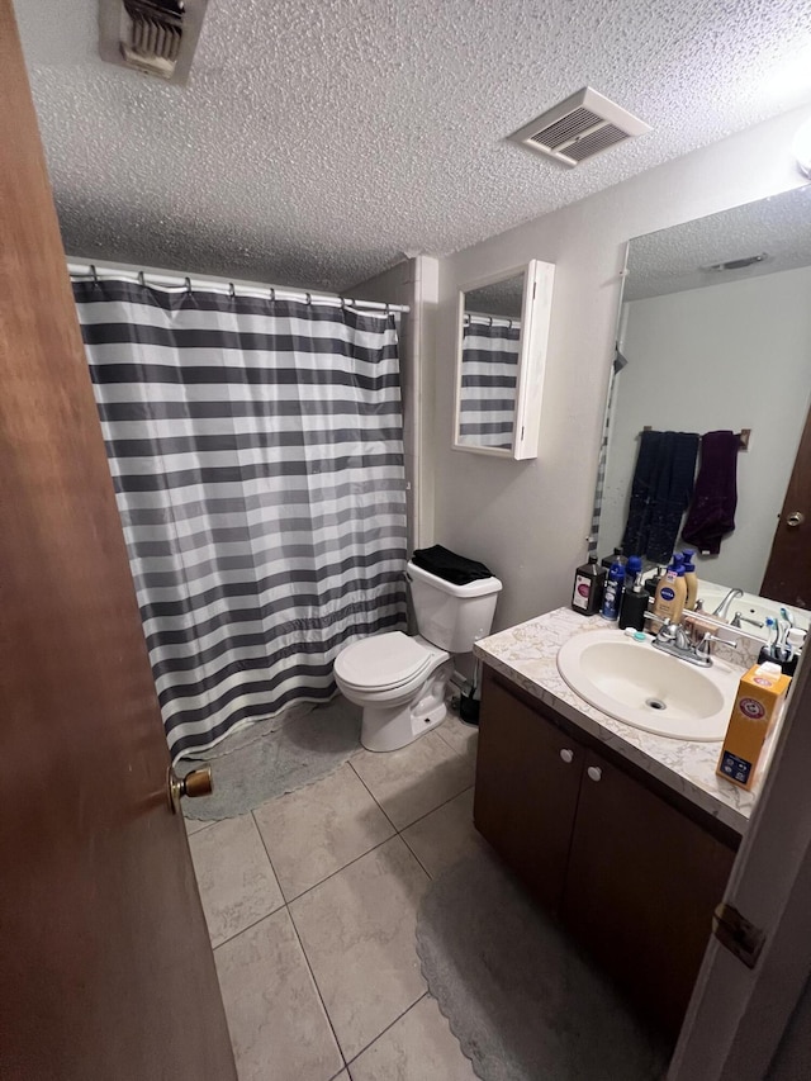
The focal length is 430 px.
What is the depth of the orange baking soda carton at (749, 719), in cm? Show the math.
Edge pixels: (771, 664), (727, 782)
Actual span ≈ 23.4 cm
Span in pixels = √((771 - 727)² + (782 - 664)²) = 126 px
Depth = focal length × actual span / span in pixels = 430 × 23.4 / 126 = 79.9 cm
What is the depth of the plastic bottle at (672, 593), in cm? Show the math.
Edge pixels: (677, 554), (665, 623)
Actual span ≈ 21.2 cm
Span in pixels = √((677 - 665)² + (623 - 554)²) = 70 px
Depth = focal length × actual span / span in pixels = 430 × 21.2 / 70 = 130.2 cm
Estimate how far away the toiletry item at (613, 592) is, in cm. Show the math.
Edge pixels: (619, 554), (609, 621)
Actual span ≈ 22.2 cm
Span in pixels = √((619 - 609)² + (621 - 554)²) = 68 px
Depth = focal length × actual span / span in pixels = 430 × 22.2 / 68 = 140.4 cm
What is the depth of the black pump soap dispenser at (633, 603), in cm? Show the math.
Edge pixels: (639, 575), (631, 628)
Actual span ≈ 17.1 cm
Span in pixels = √((639 - 631)² + (628 - 575)²) = 54 px
Depth = focal length × actual span / span in pixels = 430 × 17.1 / 54 = 136.2 cm
